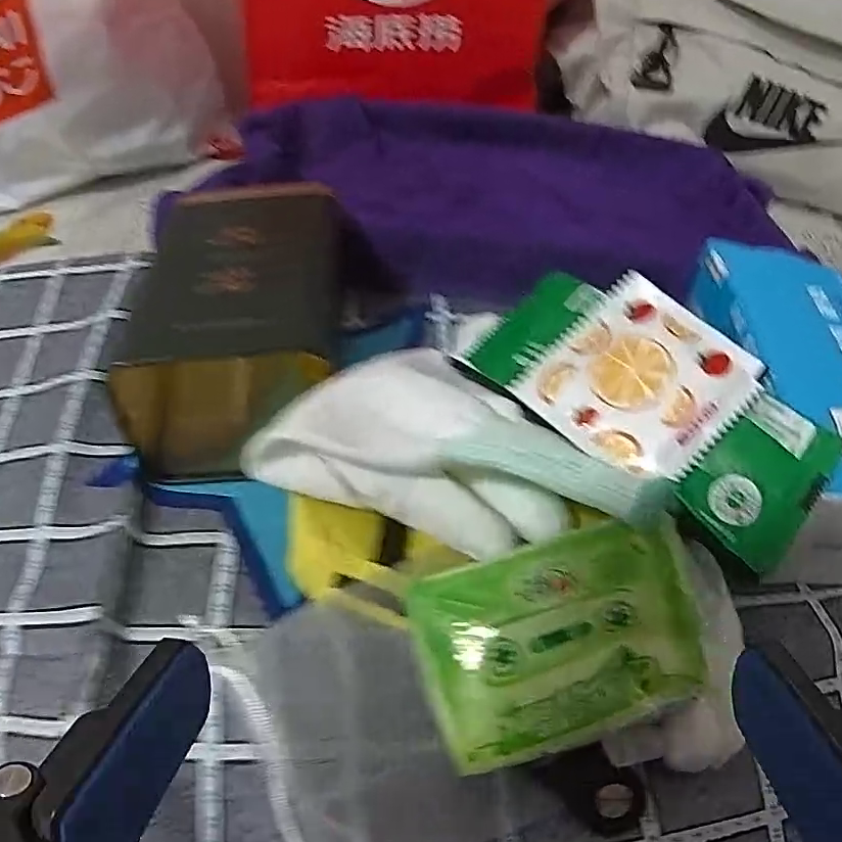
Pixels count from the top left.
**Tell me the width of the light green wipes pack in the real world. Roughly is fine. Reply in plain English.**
It measures about 8 centimeters.

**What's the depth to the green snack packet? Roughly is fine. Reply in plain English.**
Roughly 18 centimeters from the viewpoint.

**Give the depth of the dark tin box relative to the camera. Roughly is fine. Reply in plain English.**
About 19 centimeters from the camera.

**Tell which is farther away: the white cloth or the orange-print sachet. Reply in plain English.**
It's the orange-print sachet.

